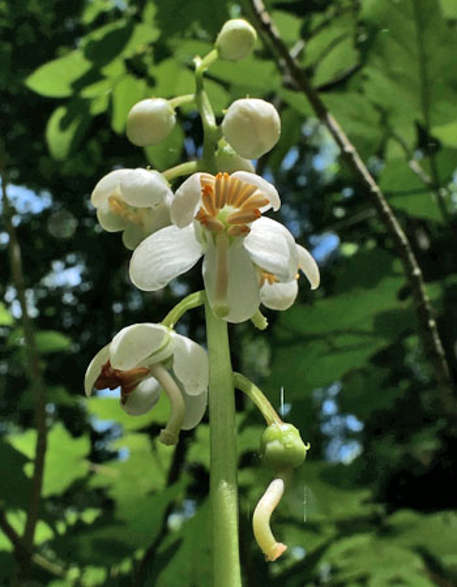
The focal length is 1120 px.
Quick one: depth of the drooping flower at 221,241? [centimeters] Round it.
about 11 centimeters
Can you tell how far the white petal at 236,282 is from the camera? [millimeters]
about 108 millimeters
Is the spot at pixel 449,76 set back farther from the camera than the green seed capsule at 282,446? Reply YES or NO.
YES
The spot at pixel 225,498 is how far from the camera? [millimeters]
about 98 millimeters
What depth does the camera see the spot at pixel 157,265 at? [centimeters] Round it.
about 11 centimeters
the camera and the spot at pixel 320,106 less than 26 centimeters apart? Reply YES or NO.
YES
